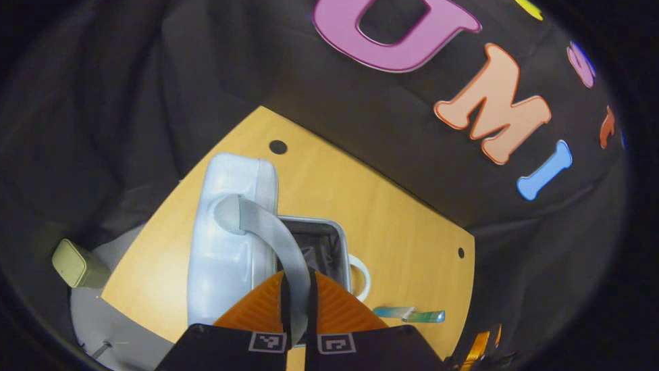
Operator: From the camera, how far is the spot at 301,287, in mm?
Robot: It's 116 millimetres away.
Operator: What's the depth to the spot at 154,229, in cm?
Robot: That's 31.4 centimetres.
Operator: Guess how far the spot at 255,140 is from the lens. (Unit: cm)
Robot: Somewhere near 56.2 centimetres.
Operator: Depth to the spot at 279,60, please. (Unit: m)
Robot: Maybe 0.458 metres.
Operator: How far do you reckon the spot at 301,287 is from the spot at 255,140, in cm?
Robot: I'd say 52.9 centimetres.
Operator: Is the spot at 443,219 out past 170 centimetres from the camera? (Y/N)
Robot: N
